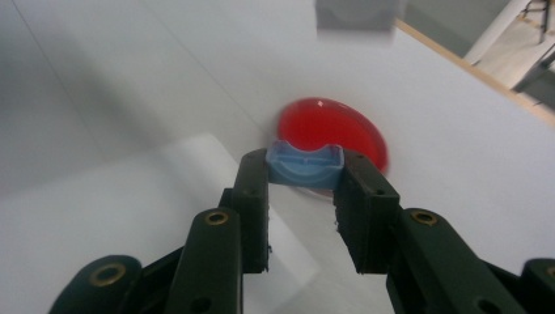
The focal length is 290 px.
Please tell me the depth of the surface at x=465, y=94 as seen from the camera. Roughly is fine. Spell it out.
three hundred three millimetres
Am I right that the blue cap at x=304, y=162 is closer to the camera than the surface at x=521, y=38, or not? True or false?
true
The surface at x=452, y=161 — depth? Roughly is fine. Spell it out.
two hundred twenty-three millimetres
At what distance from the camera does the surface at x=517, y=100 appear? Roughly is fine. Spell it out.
three hundred seventy-five millimetres
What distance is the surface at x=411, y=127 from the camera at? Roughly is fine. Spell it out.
two hundred forty millimetres
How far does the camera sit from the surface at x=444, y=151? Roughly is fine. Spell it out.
two hundred thirty millimetres
